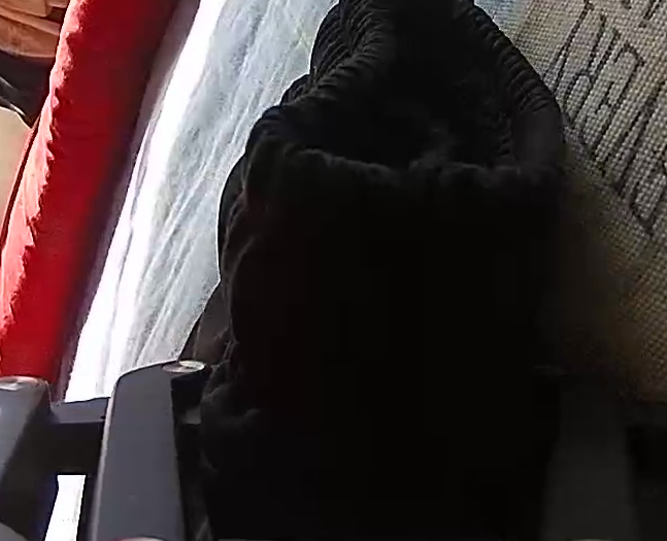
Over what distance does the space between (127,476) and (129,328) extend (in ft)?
1.14

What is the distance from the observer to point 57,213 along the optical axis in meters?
0.79

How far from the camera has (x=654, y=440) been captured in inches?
3.23

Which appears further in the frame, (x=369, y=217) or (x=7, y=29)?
(x=7, y=29)

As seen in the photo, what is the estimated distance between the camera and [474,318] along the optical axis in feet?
0.33

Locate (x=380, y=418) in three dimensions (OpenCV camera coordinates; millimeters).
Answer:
(6, 20, 100)

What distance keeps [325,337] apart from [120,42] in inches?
26.59

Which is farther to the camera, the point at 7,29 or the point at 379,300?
the point at 7,29

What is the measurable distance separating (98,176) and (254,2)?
469mm

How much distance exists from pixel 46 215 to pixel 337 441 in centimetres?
76.1

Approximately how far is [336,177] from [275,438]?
0.04 metres

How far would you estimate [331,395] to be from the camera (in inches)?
3.93

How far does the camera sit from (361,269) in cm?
9.7

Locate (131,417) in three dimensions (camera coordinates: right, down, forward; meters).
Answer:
(-0.023, 0.018, 0.086)

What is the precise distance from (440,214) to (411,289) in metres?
0.01

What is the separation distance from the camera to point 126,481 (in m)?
0.07

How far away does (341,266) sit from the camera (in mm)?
97

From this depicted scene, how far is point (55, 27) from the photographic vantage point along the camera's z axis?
1.78m

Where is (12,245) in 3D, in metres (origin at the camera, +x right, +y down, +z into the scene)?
(-0.380, -0.020, 0.856)

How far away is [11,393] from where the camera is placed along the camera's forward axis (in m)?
0.09
